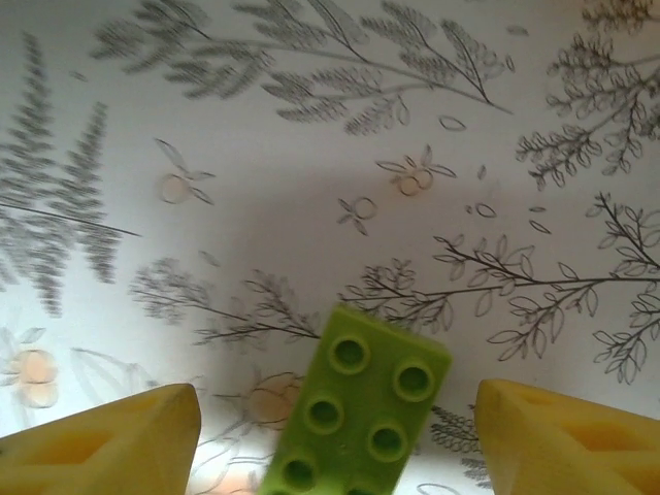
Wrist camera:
[INFO] the long lime green lego near [356, 413] depth: 10 centimeters
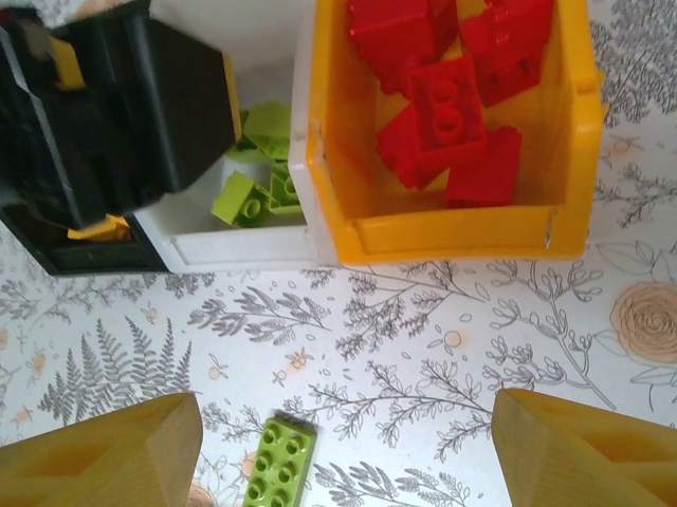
[INFO] the long green lego near [280, 465] depth: 24 centimeters
